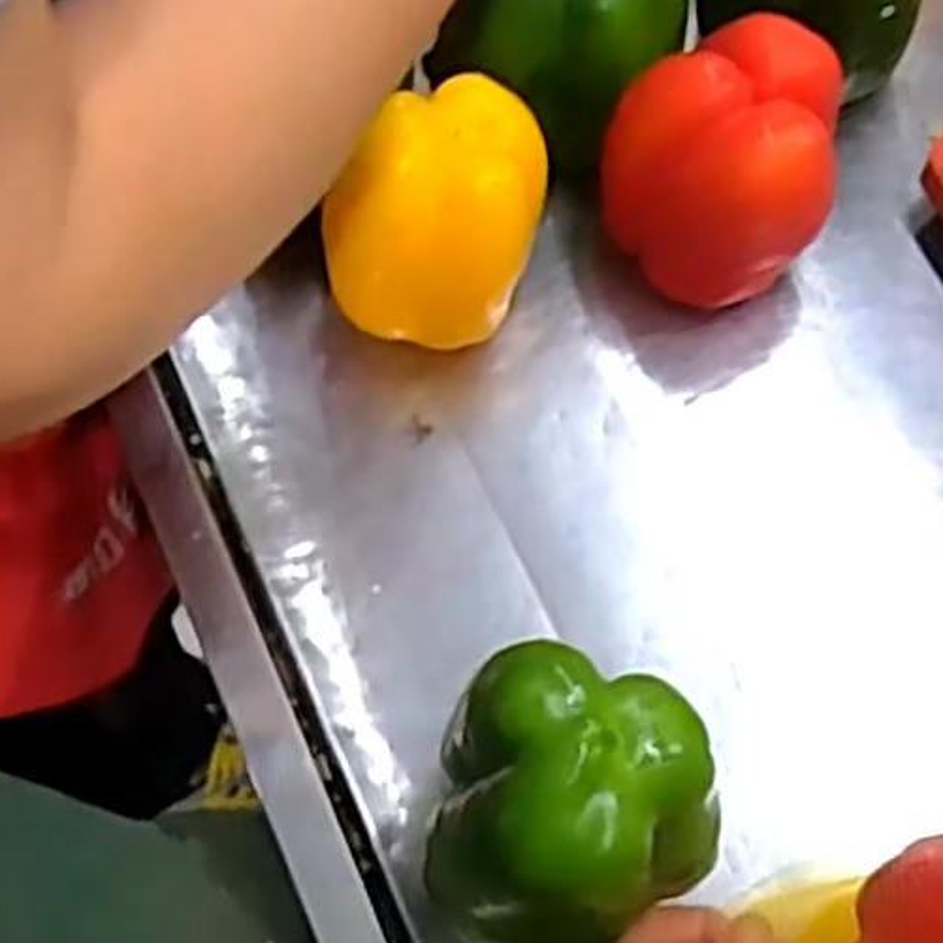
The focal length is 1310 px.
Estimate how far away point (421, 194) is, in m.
0.44
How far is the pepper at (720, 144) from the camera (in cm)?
47.9
